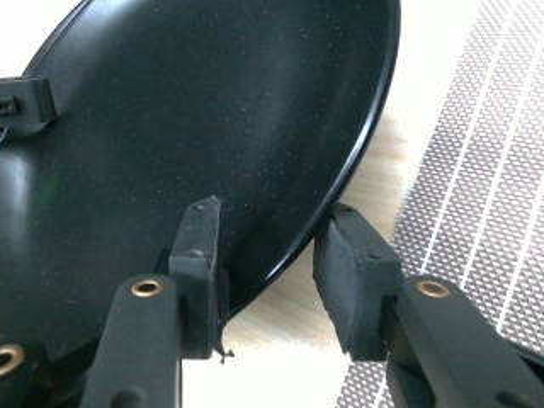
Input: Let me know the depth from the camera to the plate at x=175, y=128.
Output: Approx. 6.8 in
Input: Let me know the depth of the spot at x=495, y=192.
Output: Approx. 5.4 in
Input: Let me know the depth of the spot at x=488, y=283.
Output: Approx. 5.1 in
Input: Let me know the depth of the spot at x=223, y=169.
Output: Approx. 5.9 in
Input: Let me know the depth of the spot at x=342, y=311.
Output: Approx. 3.2 in
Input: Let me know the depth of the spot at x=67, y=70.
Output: Approx. 8.2 in
